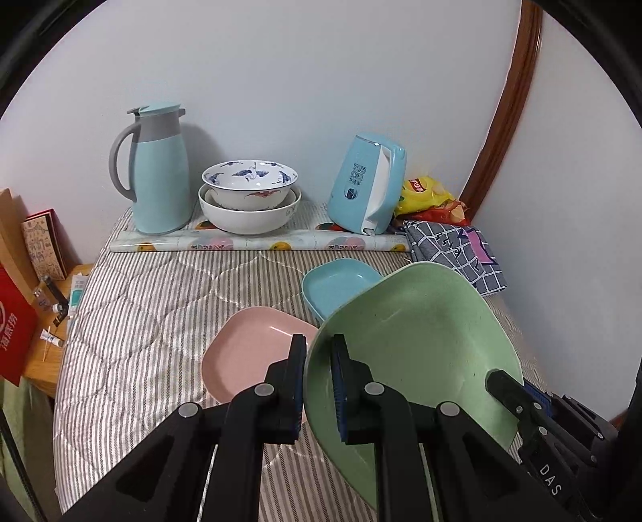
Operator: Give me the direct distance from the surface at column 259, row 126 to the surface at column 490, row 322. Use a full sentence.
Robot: The distance separating the surface at column 259, row 126 and the surface at column 490, row 322 is roughly 52.3cm.
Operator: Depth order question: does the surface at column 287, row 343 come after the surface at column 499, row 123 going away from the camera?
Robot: no
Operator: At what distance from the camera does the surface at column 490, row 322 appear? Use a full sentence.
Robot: The camera is separated from the surface at column 490, row 322 by 14.3cm.
